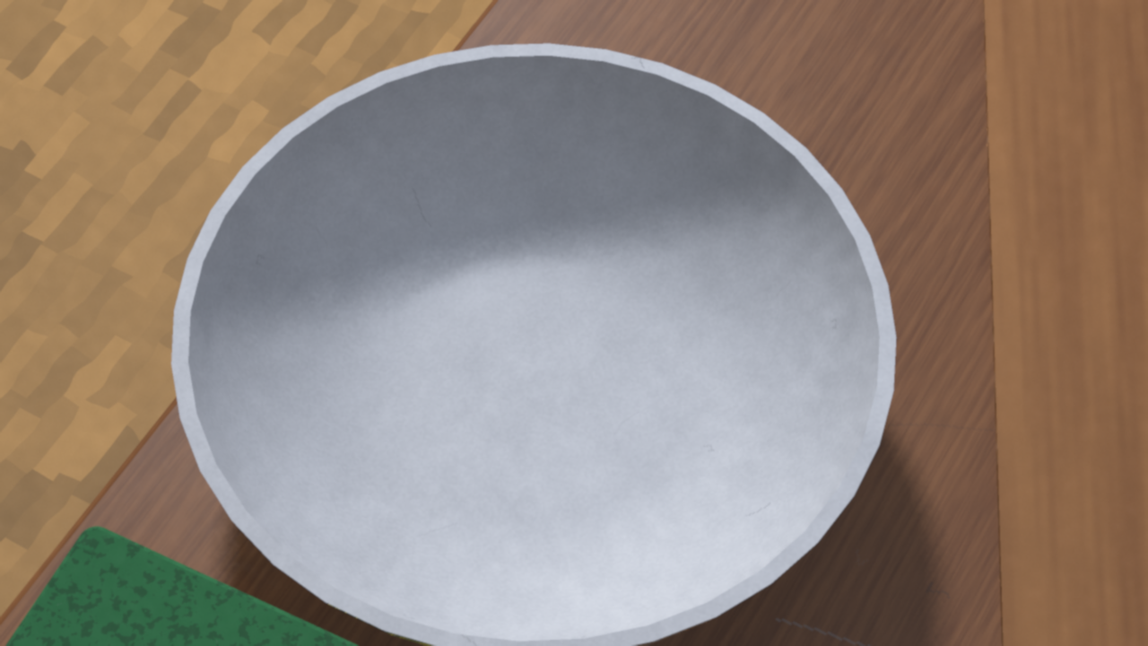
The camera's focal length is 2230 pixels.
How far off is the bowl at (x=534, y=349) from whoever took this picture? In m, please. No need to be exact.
0.43
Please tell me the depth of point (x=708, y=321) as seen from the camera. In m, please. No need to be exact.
0.44
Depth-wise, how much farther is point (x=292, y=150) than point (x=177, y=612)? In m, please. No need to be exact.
0.06
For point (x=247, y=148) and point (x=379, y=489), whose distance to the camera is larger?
point (x=247, y=148)
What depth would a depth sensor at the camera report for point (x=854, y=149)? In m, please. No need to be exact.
0.47
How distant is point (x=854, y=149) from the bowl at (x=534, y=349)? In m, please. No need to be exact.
0.08
